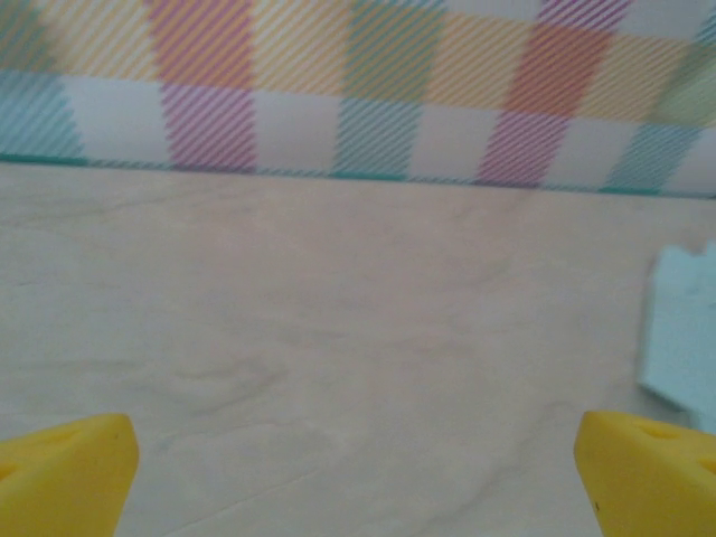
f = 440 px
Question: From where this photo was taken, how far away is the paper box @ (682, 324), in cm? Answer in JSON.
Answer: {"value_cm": 39}

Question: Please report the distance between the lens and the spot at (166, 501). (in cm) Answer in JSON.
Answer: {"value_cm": 24}

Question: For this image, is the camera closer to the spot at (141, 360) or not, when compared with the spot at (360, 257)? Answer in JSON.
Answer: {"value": true}

